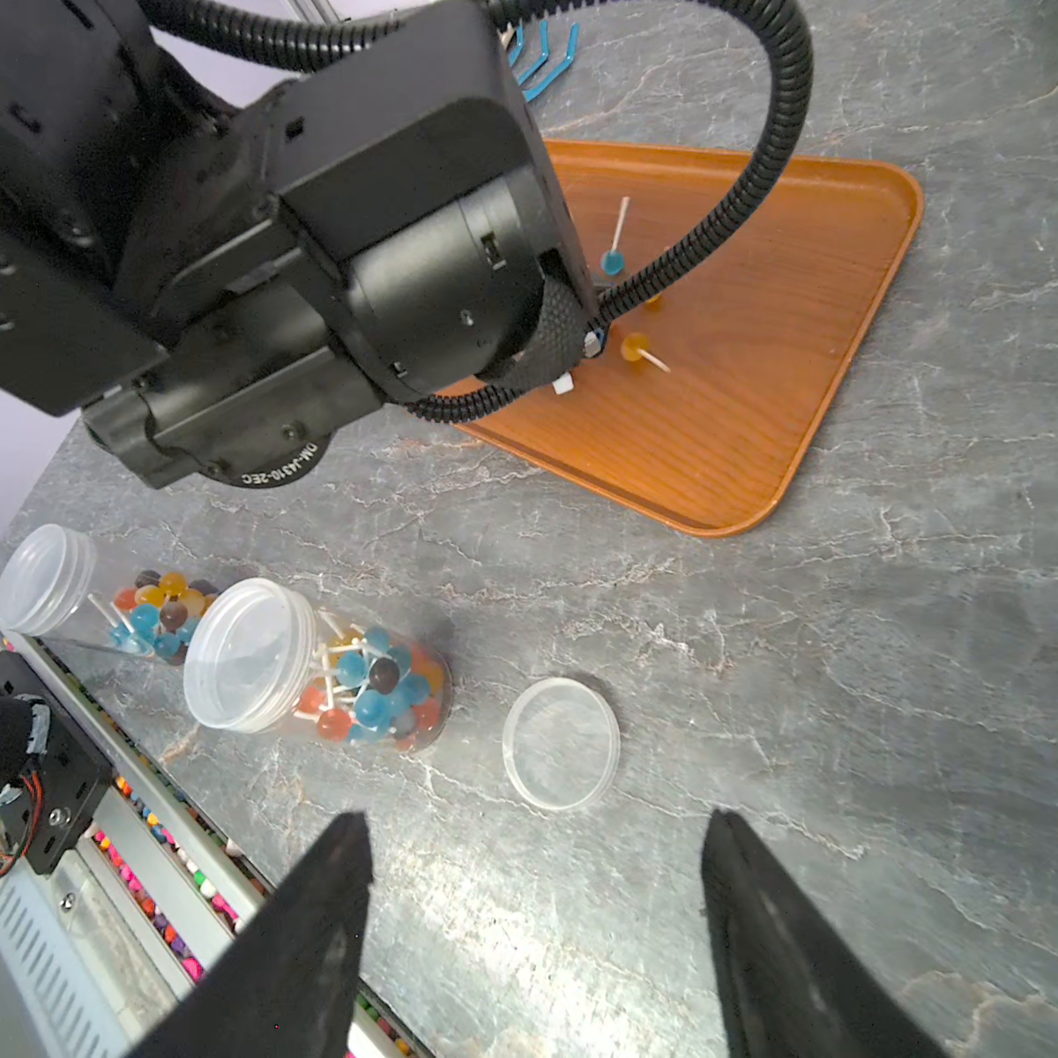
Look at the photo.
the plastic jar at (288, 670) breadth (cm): 5.6
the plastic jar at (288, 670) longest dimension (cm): 12.4
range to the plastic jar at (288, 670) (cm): 22.5
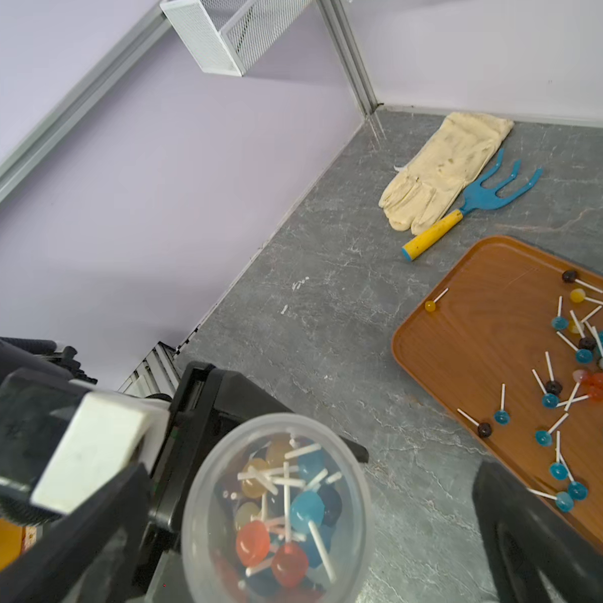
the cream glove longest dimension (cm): 24.8
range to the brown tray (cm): 42.3
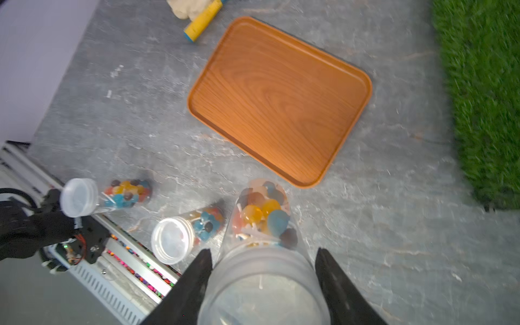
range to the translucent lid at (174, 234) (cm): 24.4
